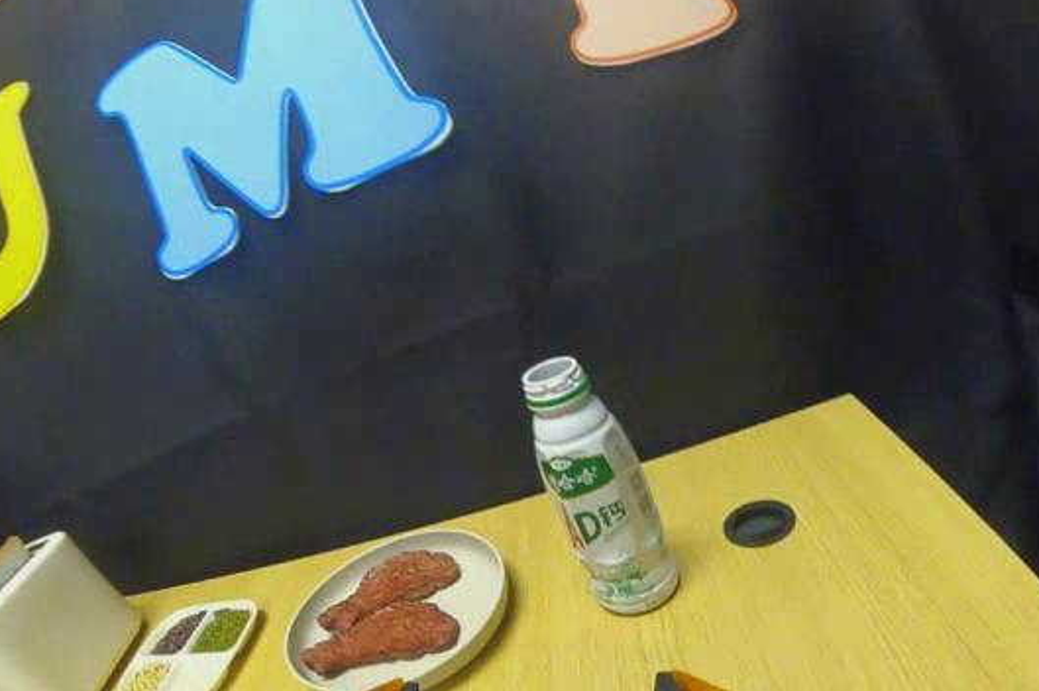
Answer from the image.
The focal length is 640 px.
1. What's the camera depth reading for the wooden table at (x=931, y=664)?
Somewhere near 10.6 inches.
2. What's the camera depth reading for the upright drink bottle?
Somewhere near 14.0 inches.
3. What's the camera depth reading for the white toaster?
Somewhere near 18.5 inches.
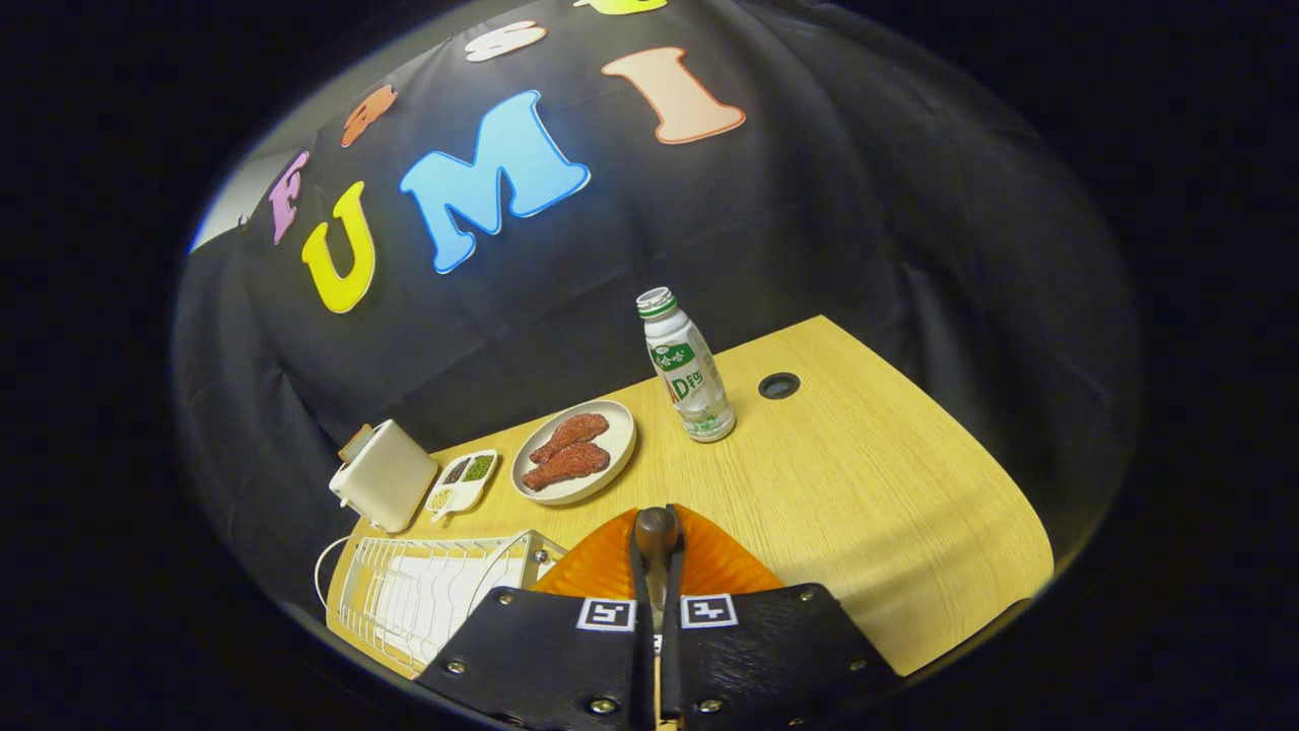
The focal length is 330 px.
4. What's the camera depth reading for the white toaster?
Somewhere near 16.6 inches.
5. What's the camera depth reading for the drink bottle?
Somewhere near 11.9 inches.
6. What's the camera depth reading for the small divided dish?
Somewhere near 19.3 inches.
